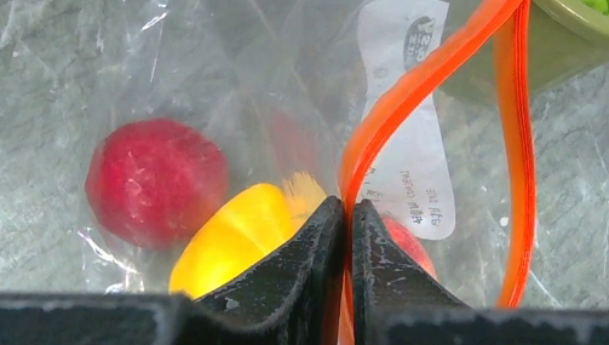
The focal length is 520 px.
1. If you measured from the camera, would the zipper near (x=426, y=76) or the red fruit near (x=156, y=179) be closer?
The zipper.
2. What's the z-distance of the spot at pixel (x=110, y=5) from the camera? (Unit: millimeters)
370 millimeters.
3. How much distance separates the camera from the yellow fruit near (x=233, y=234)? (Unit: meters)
0.284 meters.
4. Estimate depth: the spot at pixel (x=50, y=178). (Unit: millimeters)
341 millimeters.
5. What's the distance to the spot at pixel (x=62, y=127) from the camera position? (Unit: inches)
13.7 inches.
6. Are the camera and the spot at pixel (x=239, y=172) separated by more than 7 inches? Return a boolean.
True
